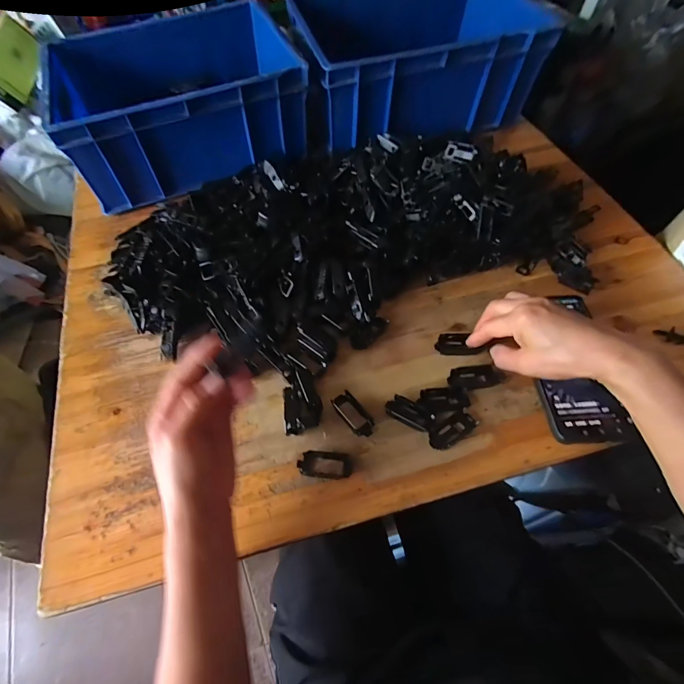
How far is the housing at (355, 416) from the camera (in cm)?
36.4
